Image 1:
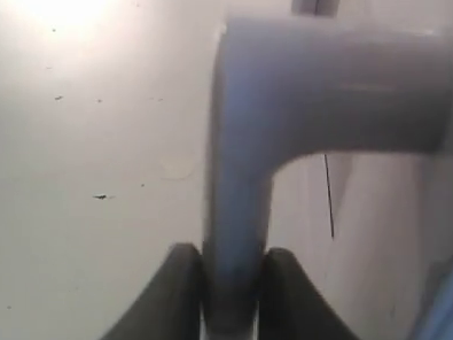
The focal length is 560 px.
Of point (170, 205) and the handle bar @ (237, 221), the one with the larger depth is point (170, 205).
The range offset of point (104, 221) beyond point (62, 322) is 1.9 in.
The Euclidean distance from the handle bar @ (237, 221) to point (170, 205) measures 10.4 in.
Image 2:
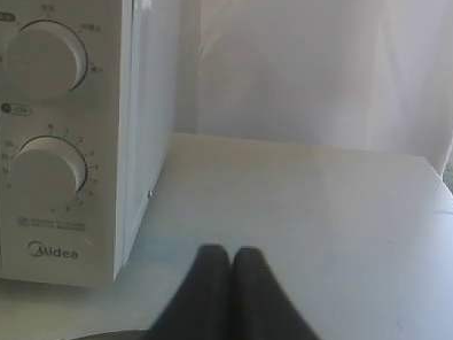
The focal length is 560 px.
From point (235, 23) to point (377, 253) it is 15.1 in.
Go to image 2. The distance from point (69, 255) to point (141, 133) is 4.2 in.
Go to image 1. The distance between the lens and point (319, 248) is 13.6 in.
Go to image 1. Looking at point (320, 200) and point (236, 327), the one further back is point (320, 200).
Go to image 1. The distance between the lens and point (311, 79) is 3.6 in.
